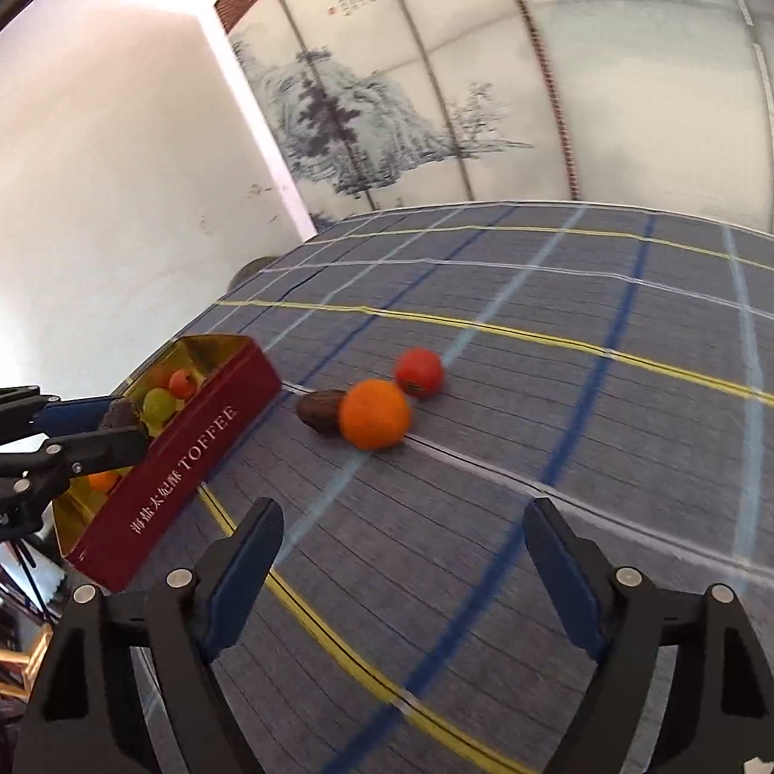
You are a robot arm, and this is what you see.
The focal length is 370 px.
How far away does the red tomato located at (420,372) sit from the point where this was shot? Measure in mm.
220
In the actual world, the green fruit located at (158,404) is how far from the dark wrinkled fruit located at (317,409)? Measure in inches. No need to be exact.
9
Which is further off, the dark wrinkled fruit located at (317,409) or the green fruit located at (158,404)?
green fruit
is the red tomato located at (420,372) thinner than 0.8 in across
no
